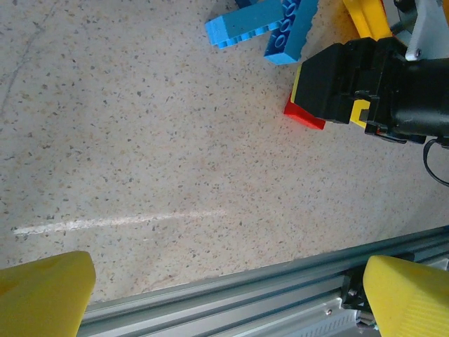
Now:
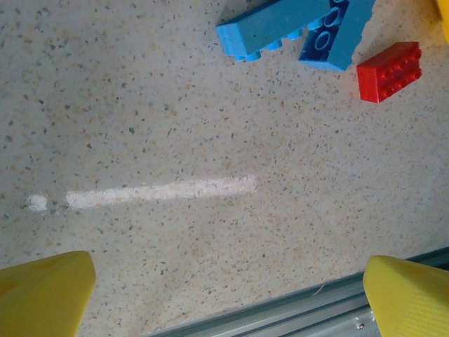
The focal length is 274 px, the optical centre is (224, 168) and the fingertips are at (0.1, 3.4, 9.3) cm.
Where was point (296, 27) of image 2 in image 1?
[261, 24]
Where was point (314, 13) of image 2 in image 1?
[274, 17]
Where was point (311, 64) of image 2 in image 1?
[273, 59]
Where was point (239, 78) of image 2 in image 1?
[221, 64]
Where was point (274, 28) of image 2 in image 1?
[247, 23]
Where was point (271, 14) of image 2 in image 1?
[245, 13]
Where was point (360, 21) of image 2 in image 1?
[304, 28]
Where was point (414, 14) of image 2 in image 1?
[342, 36]
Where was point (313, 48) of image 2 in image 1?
[274, 46]
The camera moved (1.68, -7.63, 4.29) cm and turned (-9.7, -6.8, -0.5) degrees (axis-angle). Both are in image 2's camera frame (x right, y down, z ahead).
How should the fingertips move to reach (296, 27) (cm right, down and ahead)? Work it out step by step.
In image 1: (261, 24)
Lens distortion: small
With the camera's turn undone = (261, 24) rotated by (9.7, 6.8, 0.5) degrees = (303, -46)
Disparity in y = -46 - 27 = -73 px
Pixels from centre = -46 - 168 = -214 px
Depth = (focal length · move down - pixels from centre · move ahead) / disparity = (274 · (-7.63) - (-214) · 4.29) / (-73) = (-2090.62 - (-918.06)) / (-73) = -1172.56 / (-73) = 16.1 cm
Right of the camera = (x - centre x) · depth / focal length = (296 - 224) · 16.1 / 274 = 4.2 cm
Down from the camera = (y - centre y) · depth / focal length = (27 - 168) · 16.1 / 274 = -8.3 cm
From the fingertips = (right, down, depth) - fingertips = (4.2, -8.3, 16.1) - (0.1, 3.4, 9.3) = (4.1, -11.7, 6.8) cm
Between the fingers? no
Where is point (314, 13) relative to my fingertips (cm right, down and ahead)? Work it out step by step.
In image 1: (274, 17)
Lens distortion: small
With the camera's turn undone = (274, 17) rotated by (9.7, 6.8, 0.5) degrees = (319, -56)
Disparity in y = -56 - 13 = -69 px
Pixels from centre = -56 - 168 = -224 px
Depth = (focal length · move down - pixels from centre · move ahead) / disparity = (274 · (-7.63) - (-224) · 4.29) / (-69) = (-2090.62 - (-960.96)) / (-69) = -1129.66 / (-69) = 16.4 cm
Right of the camera ≈ 5.5 cm
Down from the camera ≈ -9.4 cm
From the fingertips = (right, down, depth) - fingertips = (5.5, -9.4, 16.4) - (0.1, 3.4, 9.3) = (5.4, -12.8, 7.1) cm
Between the fingers? no
